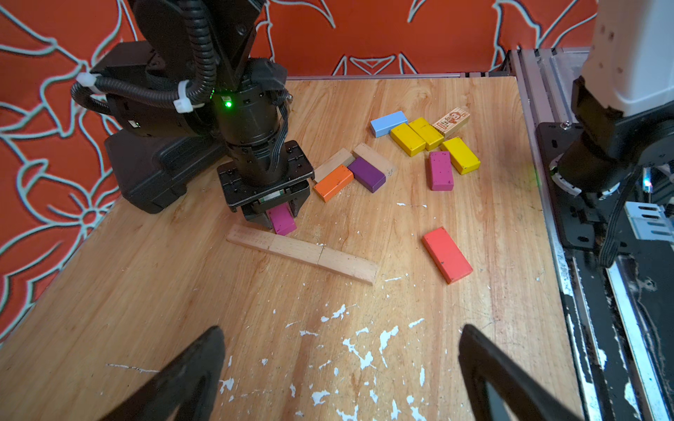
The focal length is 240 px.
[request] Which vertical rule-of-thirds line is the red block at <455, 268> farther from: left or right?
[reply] Left.
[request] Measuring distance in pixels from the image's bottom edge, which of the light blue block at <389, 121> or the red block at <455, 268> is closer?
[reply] The red block.
